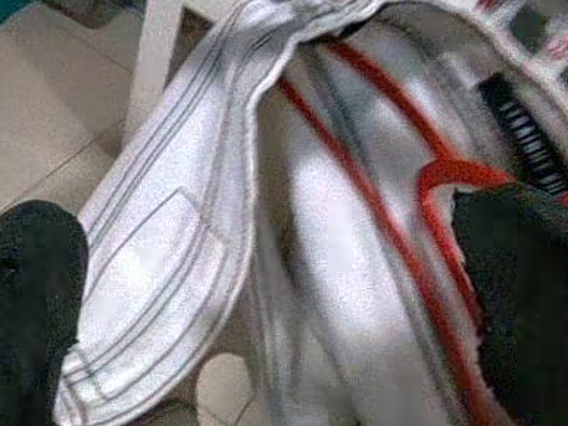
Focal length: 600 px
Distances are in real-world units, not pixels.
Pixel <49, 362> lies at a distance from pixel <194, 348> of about 10.9 cm.
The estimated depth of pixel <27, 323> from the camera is 7.0 cm.
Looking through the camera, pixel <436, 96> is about 19.7 cm away.
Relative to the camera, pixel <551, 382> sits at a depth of 8.3 cm.
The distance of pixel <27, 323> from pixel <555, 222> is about 7.0 cm.
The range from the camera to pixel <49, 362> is 7.3 cm.
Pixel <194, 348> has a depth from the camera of 18.0 cm.
